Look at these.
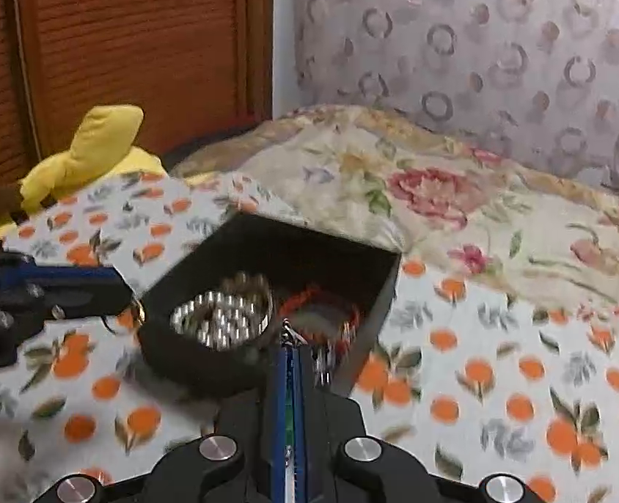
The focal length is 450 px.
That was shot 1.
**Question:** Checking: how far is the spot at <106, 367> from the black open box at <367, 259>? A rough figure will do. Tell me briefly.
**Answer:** Roughly 8 inches in a straight line.

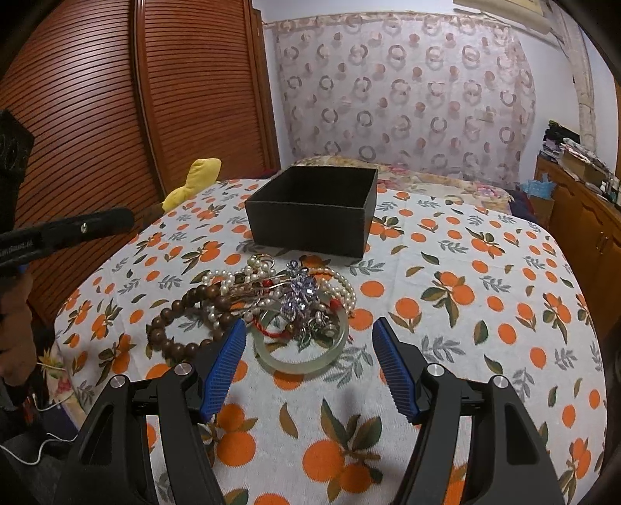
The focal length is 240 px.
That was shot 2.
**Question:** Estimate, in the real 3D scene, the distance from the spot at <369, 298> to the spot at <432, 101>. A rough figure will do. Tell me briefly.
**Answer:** It comes to 80 inches.

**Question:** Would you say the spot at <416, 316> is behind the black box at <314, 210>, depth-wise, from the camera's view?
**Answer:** Nope.

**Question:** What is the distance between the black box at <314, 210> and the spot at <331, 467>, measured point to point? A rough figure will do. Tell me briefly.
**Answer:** ~8 inches

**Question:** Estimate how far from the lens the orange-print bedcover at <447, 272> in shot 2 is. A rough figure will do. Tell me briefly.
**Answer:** The depth is 8 inches.

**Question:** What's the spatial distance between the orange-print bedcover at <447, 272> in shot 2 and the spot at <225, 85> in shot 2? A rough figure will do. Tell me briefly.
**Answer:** About 49 inches apart.

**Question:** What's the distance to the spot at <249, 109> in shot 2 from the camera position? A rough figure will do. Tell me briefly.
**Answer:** It's roughly 43 inches from the lens.

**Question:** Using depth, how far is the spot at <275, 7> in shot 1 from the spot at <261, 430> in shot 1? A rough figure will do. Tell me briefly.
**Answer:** About 93 inches apart.

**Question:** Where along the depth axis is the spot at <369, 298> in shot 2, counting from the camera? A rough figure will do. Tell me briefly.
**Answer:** It's roughly 8 inches from the lens.

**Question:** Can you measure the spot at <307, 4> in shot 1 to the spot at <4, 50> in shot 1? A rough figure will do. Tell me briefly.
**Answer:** 68 inches or so.

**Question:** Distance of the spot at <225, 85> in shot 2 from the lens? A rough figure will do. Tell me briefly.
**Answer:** Looks like 35 inches.

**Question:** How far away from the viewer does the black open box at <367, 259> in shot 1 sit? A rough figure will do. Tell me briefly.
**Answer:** The depth is 12 inches.

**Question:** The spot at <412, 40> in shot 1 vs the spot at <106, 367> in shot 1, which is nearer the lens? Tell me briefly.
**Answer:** Looks like the spot at <106, 367> in shot 1.

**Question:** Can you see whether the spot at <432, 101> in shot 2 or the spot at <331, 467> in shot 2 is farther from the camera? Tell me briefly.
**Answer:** The spot at <432, 101> in shot 2 is the farther one.

